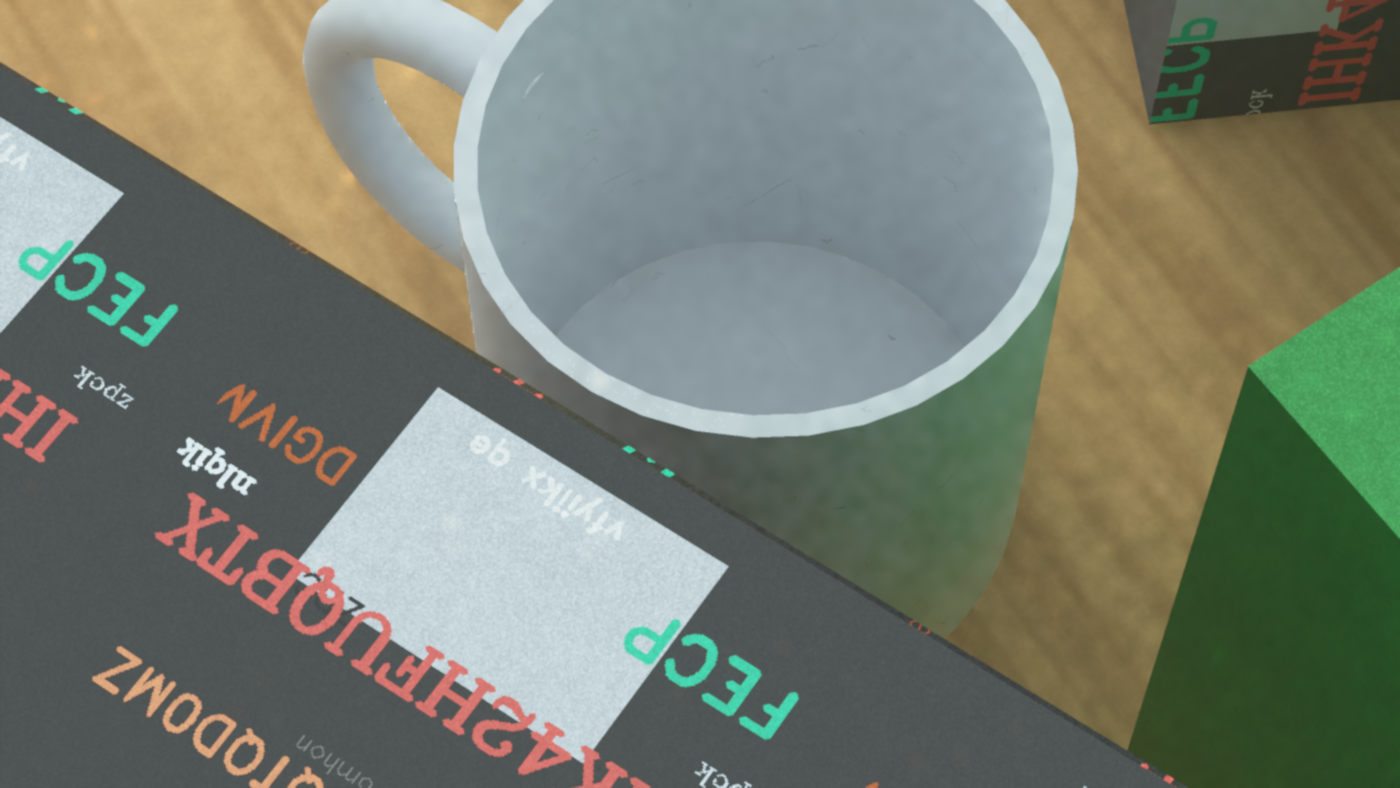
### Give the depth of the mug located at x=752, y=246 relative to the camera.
0.50 m, roughly.

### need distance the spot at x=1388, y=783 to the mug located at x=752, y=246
I get 0.19 m.

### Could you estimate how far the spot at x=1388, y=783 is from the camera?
Depth: 0.33 m.

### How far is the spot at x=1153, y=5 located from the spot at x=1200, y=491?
Close to 0.08 m.

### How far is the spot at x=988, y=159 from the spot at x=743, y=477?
My estimate is 0.07 m.

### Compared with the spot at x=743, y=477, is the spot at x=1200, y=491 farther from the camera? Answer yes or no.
yes

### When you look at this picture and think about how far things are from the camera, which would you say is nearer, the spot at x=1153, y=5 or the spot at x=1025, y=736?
I'd say the spot at x=1025, y=736.

